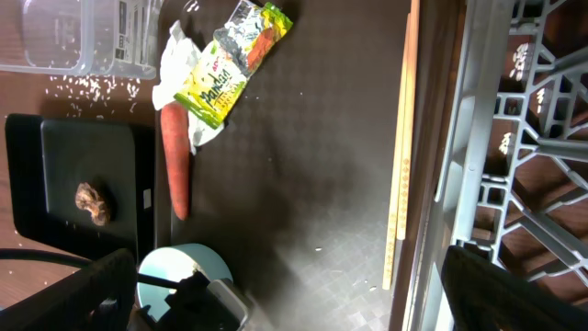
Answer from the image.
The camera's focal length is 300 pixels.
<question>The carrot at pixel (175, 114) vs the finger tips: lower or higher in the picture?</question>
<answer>The carrot at pixel (175, 114) is higher in the picture.</answer>
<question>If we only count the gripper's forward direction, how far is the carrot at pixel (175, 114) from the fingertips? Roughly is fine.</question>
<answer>I'd say 24 cm.</answer>
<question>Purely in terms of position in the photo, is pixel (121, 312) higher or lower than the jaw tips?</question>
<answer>In the photo, pixel (121, 312) appears lower than the jaw tips.</answer>
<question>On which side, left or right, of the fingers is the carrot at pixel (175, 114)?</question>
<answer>Looks like left.</answer>
